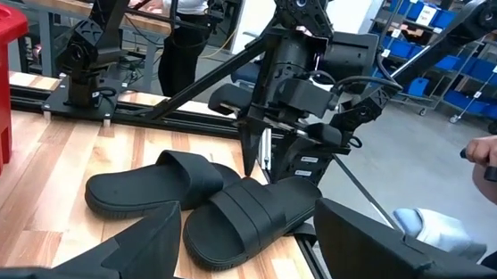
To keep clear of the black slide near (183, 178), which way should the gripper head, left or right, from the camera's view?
right
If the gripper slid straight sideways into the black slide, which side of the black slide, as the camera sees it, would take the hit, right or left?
right
